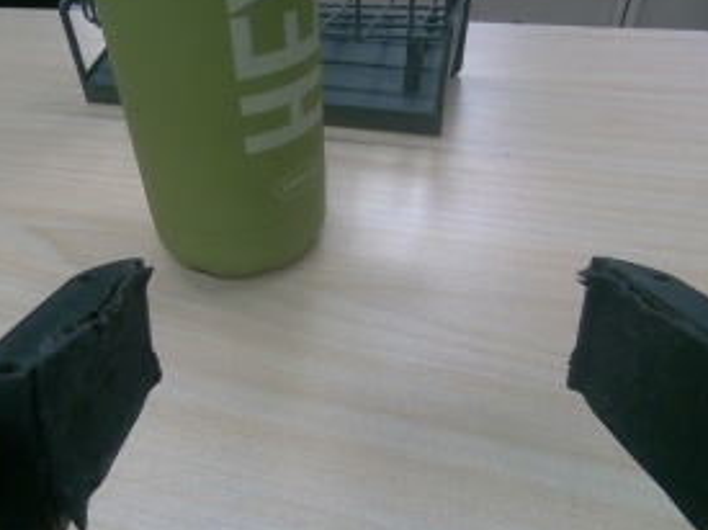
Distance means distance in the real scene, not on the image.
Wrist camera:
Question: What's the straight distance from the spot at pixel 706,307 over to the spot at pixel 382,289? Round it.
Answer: 14 centimeters.

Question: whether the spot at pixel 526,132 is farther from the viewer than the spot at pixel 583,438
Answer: Yes.

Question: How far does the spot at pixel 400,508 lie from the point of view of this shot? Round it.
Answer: 14 centimeters.

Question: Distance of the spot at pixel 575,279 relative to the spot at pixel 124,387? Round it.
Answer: 18 centimeters.

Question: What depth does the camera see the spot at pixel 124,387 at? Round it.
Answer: 8 centimeters.

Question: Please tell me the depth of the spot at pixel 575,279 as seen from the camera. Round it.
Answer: 21 centimeters.

